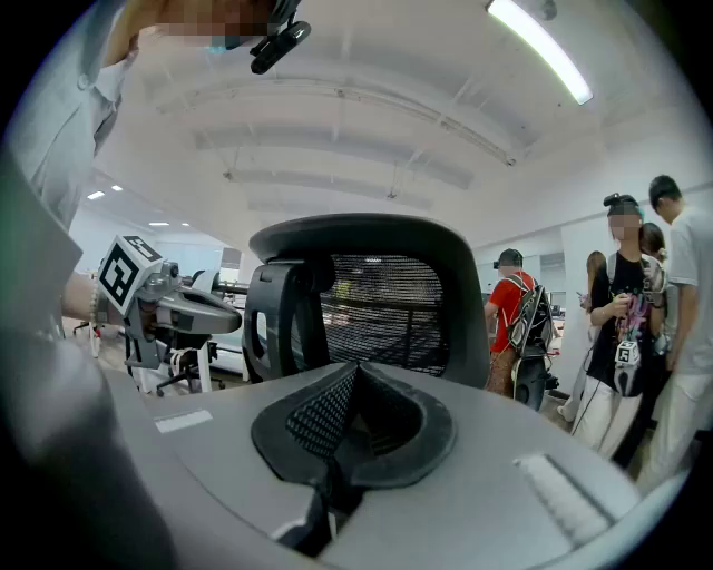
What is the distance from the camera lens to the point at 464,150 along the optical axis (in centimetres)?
231.1

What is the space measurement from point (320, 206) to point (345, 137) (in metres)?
1.91

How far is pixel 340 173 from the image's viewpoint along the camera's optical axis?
3137mm

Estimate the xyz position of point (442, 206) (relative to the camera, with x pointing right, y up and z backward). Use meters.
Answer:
(2.182, 1.942, -3.803)

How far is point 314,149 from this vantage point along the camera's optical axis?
8.494 feet

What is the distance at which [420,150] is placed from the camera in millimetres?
2537

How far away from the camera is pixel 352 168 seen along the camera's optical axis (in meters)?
3.04

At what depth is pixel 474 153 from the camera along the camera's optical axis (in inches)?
89.95

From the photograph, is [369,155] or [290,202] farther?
[290,202]

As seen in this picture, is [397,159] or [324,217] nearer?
[324,217]

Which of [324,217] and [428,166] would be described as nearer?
[324,217]

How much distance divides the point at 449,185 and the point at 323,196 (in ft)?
9.59

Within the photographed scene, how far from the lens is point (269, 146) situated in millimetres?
2369

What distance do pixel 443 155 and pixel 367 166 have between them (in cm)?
151.3

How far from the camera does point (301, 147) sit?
2.51 m

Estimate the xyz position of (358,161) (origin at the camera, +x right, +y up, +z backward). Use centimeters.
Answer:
(2.1, 237.2, -288.9)

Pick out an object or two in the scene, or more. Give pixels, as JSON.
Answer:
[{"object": "backrest", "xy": [379, 300]}]

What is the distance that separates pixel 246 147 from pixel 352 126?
1.98m
